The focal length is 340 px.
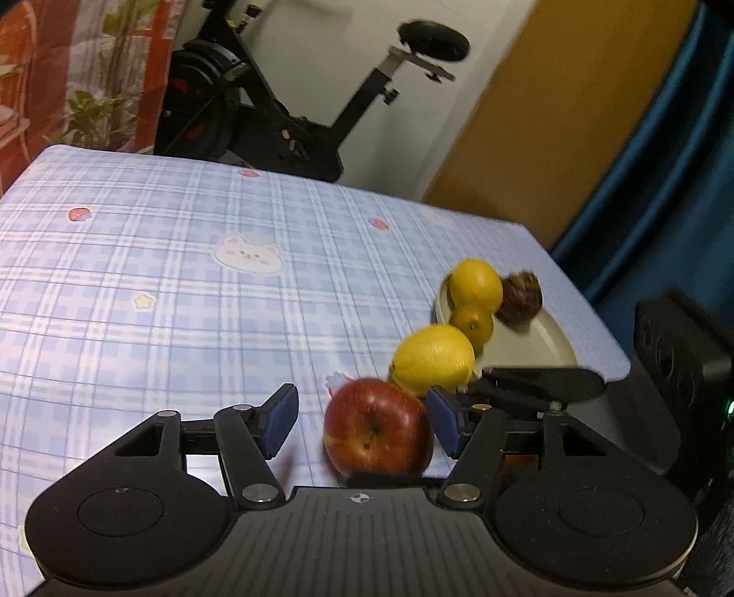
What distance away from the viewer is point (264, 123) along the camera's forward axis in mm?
928

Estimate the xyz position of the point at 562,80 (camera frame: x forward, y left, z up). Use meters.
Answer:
(0.464, -0.386, 0.446)

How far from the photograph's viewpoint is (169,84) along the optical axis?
0.824m

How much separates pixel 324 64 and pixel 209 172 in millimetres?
968

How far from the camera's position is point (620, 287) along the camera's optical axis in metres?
0.556

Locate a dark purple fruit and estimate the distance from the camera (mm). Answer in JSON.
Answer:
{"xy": [521, 296], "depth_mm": 342}

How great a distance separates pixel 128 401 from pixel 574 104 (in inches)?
31.21

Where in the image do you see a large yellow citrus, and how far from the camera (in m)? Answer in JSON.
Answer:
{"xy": [475, 286], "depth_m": 0.319}

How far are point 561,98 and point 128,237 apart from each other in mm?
731

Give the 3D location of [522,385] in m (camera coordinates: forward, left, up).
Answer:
(0.196, -0.101, -0.046)

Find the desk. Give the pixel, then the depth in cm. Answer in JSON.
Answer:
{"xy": [184, 257], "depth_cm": 26.3}

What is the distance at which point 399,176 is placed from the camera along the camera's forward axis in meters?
1.286

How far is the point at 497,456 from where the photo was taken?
0.074 meters

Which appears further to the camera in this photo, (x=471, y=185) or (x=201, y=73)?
(x=201, y=73)

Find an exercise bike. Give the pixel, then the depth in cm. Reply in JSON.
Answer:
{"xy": [312, 142], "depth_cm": 96.6}

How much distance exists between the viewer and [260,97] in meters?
0.868

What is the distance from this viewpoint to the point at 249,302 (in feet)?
0.856

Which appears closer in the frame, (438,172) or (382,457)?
(382,457)

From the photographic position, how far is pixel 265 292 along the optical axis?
0.275 m

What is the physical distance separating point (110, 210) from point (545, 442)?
373mm

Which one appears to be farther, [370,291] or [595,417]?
[370,291]

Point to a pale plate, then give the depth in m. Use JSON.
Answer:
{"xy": [542, 349], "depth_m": 0.365}
